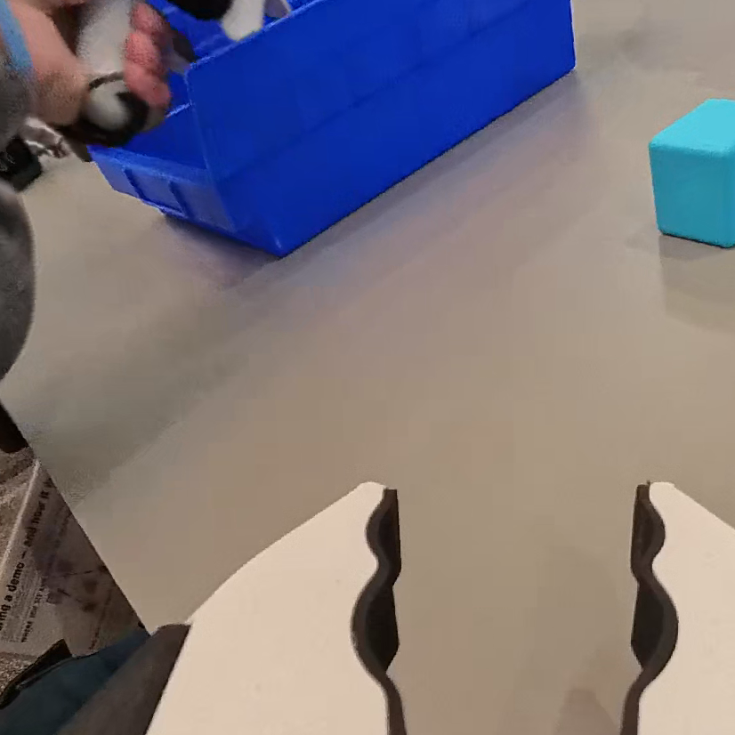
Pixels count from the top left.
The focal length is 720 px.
(1) how much deeper in the frame is the surface at [209, 102] than the surface at [424, 563]
Give it in cm. Leave out the unit.
Solution: 19.6
(2) Which has the lower depth value, the surface at [599, 436] or the surface at [342, 28]?
Solution: surface at [599, 436]
(3) depth from camera for the surface at [623, 191]
Give it in cm. Leave out the unit.
Solution: 38.1
(4) Could you tell me how far apart the surface at [599, 436] and the surface at [623, 191] really are (cm)? Leave out the unit.
Solution: 18.7
(5) Please give distance of the surface at [424, 563] from the surface at [342, 28]. Give it in cm. Leave out the unit.
Solution: 32.2
